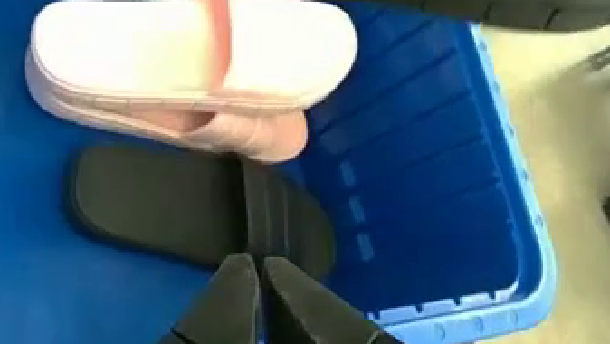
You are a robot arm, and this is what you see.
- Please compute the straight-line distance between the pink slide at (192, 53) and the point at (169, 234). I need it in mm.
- 134 mm
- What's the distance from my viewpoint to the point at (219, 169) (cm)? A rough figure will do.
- 47 cm
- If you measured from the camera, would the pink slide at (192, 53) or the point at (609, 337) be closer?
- the pink slide at (192, 53)
